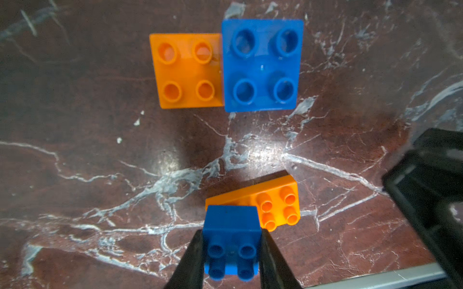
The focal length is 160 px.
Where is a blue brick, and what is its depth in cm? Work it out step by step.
Pixel: (262, 44)
Opposite edges: (223, 65), (299, 65)
Span in the image = 299 - 223 = 76 px
Actual span ≈ 3.2 cm
Distance from the camera = focal length × actual span / span in the image = 160 × 3.2 / 76 = 6.7 cm
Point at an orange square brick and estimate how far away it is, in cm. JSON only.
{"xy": [187, 55], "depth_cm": 7.7}
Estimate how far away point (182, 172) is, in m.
0.108
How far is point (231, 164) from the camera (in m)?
0.110
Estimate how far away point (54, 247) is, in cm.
11.4
